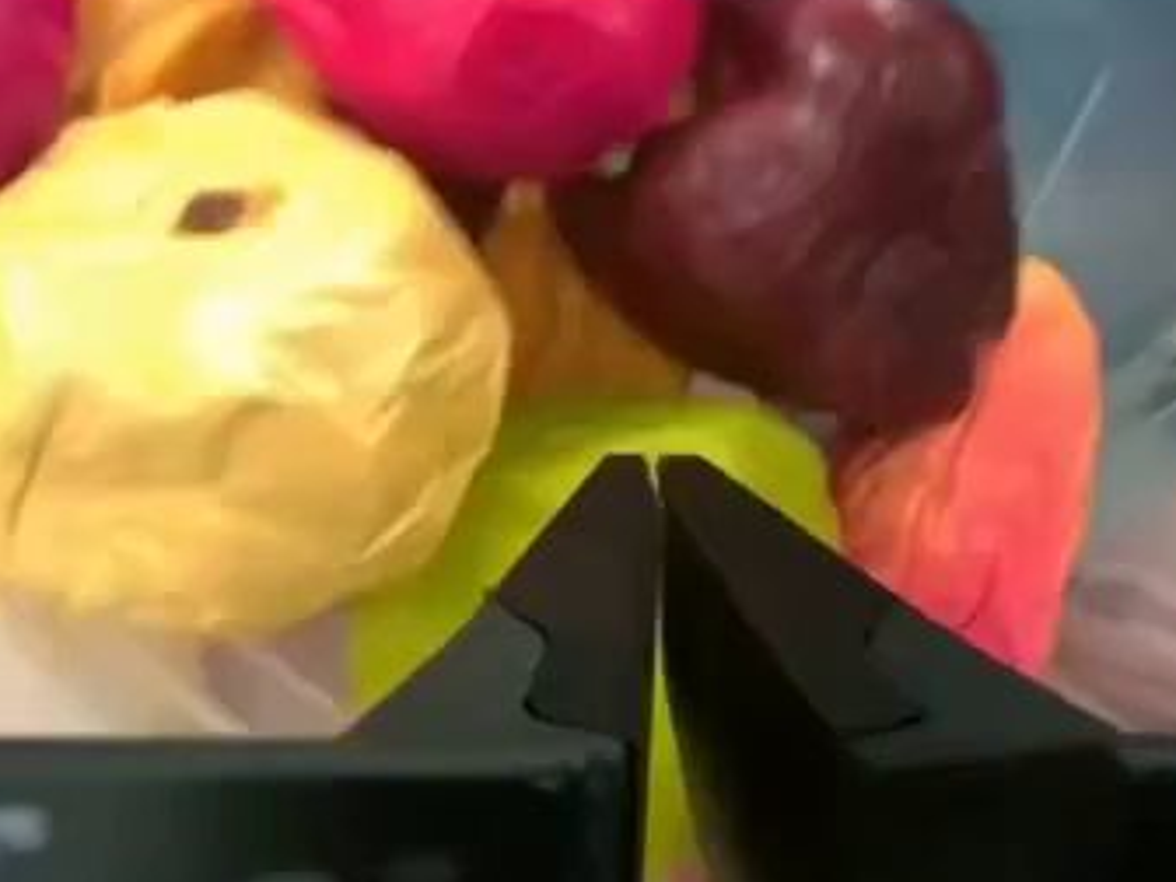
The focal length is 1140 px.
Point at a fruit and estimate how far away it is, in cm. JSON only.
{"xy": [218, 351], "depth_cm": 11.3}
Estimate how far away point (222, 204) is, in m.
0.124
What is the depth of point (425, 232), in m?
0.124
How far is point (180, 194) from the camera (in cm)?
12.3
